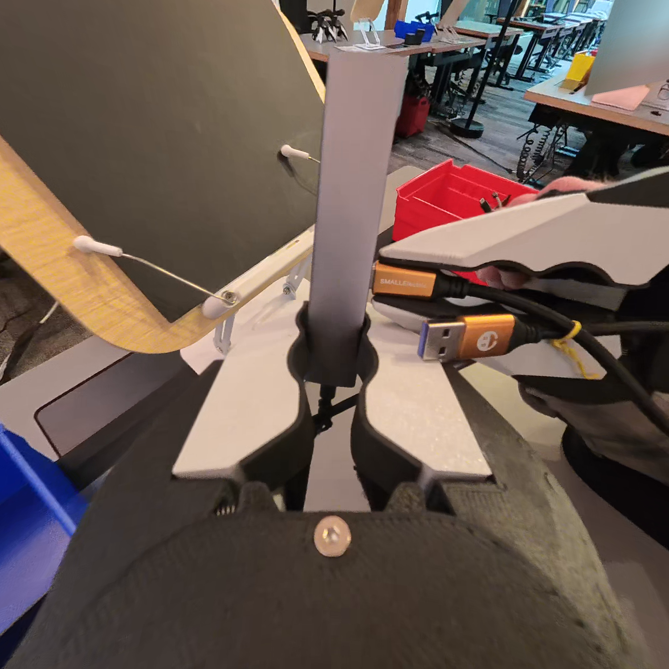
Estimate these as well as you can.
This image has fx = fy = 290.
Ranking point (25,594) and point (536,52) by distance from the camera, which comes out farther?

point (536,52)

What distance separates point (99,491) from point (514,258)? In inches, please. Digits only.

4.9

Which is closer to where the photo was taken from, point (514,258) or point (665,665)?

point (514,258)

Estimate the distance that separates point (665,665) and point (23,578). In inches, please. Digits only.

21.2

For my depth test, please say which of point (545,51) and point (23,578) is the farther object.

point (545,51)

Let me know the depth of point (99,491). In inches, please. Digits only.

2.3

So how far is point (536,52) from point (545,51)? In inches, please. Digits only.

20.2

